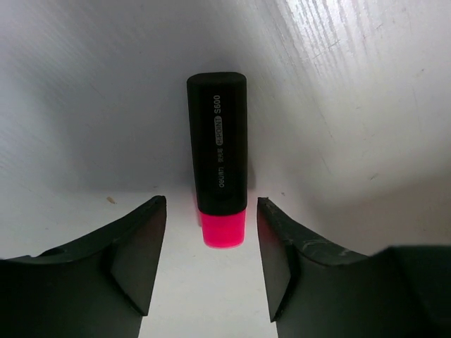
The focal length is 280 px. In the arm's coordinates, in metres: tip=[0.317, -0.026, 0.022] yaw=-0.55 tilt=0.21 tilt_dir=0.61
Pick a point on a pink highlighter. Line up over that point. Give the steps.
Pink highlighter: at (216, 94)
Going straight down, the gripper lands at: (210, 202)
Offset right in the image ≈ 0.004 m
Offset up in the image ≈ 0.062 m
Image right, in the arm's axes = (cos(yaw), sin(yaw)) = (cos(-0.55), sin(-0.55)) = (0.853, -0.523)
Image up, in the arm's axes = (-sin(yaw), cos(yaw)) = (0.523, 0.853)
Move = offset right · image right + offset up · image up = 0.004 · (0.853, -0.523) + 0.062 · (0.523, 0.853) = (0.036, 0.051) m
New position = tip + move = (0.317, -0.026) + (0.036, 0.051) = (0.353, 0.025) m
Length of the move = √(0.036² + 0.051²) = 0.062 m
Lined up before the move (within 0.02 m)? 0.062 ≥ 0.02, so no
